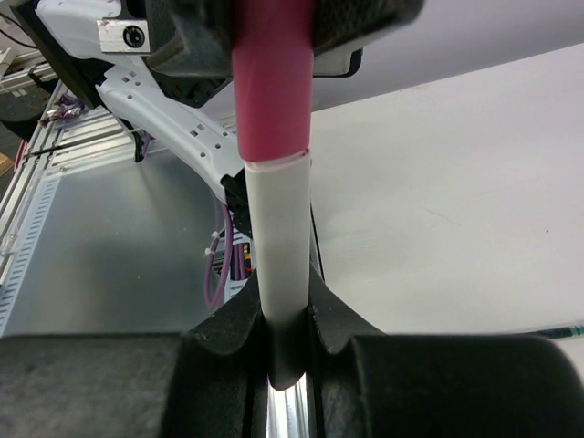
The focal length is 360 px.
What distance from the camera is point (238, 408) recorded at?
0.201 ft

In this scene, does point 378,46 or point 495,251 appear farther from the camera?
point 378,46

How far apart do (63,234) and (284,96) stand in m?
0.659

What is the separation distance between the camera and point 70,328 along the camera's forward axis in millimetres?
486

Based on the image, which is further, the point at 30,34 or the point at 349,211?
the point at 349,211

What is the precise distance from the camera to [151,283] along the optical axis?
49.8 cm

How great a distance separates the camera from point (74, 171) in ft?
2.259

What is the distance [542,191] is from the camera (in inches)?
17.48

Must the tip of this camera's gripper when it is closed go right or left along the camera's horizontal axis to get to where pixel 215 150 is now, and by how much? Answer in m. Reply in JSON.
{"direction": "left", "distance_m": 0.076}

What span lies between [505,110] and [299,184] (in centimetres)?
58.2

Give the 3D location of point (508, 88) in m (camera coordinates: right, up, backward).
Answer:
(0.343, 0.206, -0.554)

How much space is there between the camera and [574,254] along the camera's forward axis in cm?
39.3

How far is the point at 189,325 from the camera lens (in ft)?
1.476

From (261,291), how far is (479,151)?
0.504 m

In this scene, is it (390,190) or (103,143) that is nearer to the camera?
(390,190)

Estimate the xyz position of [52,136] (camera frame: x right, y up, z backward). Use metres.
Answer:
(-0.522, 0.183, -0.775)

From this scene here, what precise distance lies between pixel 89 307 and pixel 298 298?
0.506m

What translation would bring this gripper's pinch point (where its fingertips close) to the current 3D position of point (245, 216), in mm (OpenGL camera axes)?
(-45, 24, -218)

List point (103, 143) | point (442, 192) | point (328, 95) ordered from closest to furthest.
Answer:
point (442, 192)
point (328, 95)
point (103, 143)

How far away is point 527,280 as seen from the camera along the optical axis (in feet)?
1.274

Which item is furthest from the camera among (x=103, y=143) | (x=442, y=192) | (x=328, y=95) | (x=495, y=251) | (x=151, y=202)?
(x=103, y=143)

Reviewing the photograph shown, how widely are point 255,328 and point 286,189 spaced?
0.037 m

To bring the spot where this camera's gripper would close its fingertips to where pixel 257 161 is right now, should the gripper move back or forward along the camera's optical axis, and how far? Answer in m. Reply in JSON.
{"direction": "back", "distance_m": 0.081}

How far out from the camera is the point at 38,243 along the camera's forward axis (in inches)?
23.51

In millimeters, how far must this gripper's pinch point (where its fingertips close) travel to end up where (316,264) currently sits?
312

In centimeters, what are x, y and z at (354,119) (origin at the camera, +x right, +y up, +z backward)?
(10.7, 16.6, -59.4)

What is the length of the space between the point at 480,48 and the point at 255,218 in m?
0.722
